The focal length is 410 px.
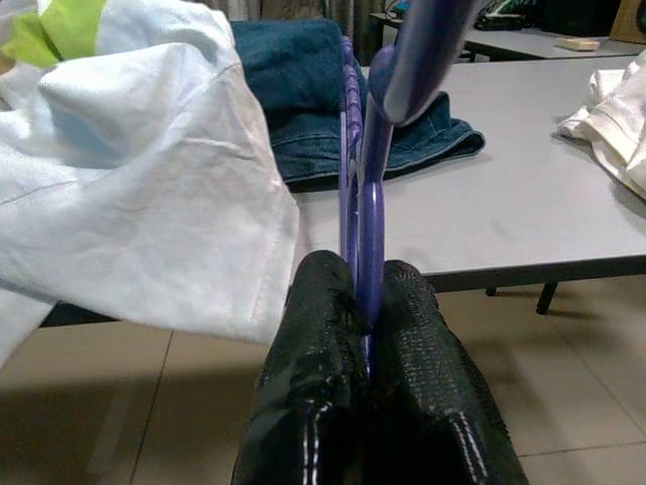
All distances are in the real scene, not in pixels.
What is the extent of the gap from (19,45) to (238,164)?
0.575 ft

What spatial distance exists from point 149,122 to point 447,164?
10.63 inches

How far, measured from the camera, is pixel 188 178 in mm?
207

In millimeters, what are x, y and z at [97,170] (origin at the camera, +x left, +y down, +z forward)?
(113, -35, 207)

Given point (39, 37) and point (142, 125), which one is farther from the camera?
point (39, 37)

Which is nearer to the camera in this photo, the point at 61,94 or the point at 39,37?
the point at 61,94

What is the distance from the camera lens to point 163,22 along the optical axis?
217 mm

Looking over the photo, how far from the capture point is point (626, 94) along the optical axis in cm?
39.1

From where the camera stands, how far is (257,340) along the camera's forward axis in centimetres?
22.1

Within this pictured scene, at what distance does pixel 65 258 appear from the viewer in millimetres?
202

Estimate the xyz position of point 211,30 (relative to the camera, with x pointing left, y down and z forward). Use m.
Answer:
(0.055, -0.106, 0.207)

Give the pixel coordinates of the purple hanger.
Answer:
[370, 216]

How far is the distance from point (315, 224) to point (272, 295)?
81mm

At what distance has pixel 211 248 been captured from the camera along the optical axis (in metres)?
0.223

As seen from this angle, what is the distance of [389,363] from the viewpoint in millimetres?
63

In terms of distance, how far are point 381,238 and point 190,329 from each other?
0.168 meters

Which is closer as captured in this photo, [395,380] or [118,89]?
[395,380]

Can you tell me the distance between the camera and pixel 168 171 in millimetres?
202
